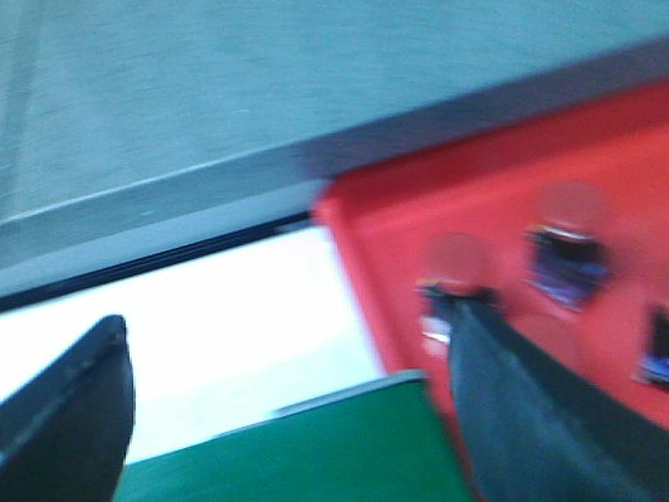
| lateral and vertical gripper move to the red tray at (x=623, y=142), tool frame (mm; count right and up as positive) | (+248, -62) |
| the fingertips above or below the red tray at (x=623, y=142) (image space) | below |
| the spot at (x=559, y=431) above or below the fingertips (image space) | below |
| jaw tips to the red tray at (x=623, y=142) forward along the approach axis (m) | 0.351 |
